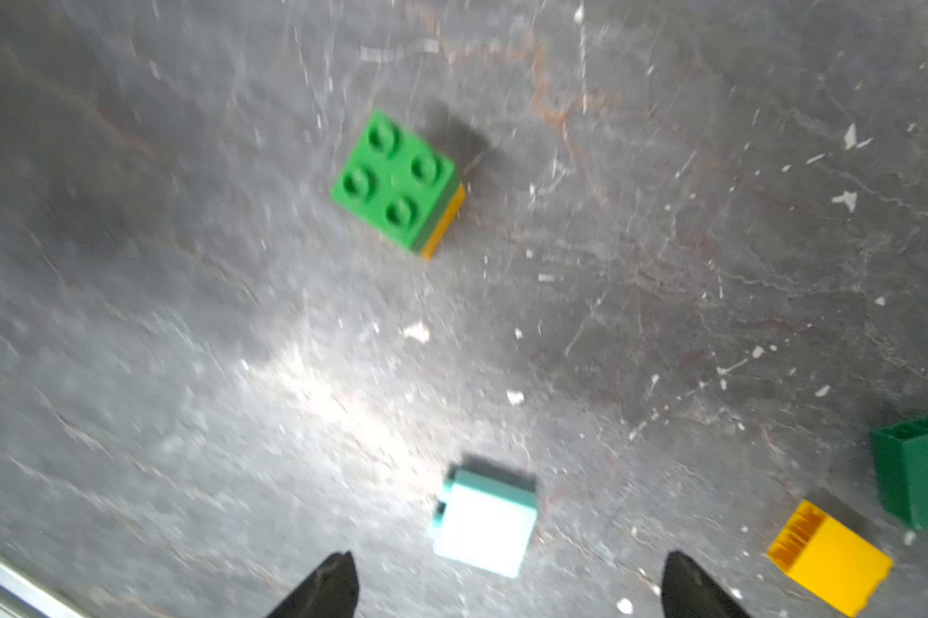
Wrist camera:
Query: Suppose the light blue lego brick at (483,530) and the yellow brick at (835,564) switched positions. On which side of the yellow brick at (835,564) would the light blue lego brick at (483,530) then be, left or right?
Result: right
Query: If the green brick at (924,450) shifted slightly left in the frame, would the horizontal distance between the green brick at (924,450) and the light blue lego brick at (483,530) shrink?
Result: yes
